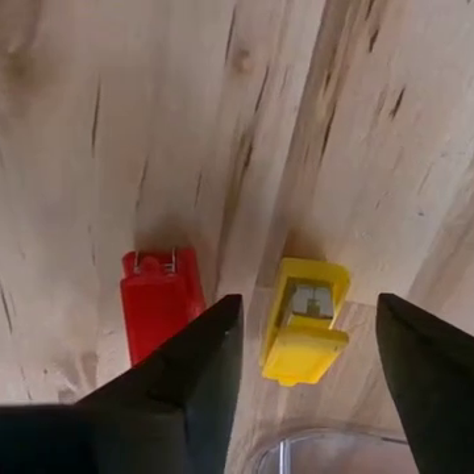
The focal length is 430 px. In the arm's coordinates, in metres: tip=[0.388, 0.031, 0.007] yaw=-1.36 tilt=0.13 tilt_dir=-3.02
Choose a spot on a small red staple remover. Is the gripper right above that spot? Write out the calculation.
Small red staple remover: pixel (163, 300)
Spot straight below the gripper: (317, 311)
Offset right in the image ≈ -0.037 m
Offset up in the image ≈ 0.006 m
Image right, in the arm's axes = (cos(yaw), sin(yaw)) = (cos(-1.36), sin(-1.36)) = (0.209, -0.978)
Image up, in the arm's axes = (-sin(yaw), cos(yaw)) = (0.978, 0.209)
Move = offset right × image right + offset up × image up = -0.037 × (0.209, -0.978) + 0.006 × (0.978, 0.209) = (-0.002, 0.037) m
Target = tip + move = (0.388, 0.031) + (-0.002, 0.037) = (0.386, 0.068) m
Distance to move = √((-0.002)² + 0.037²) = 0.037 m
Lined up (within 0.02 m)? 0.037 ≥ 0.02, so no
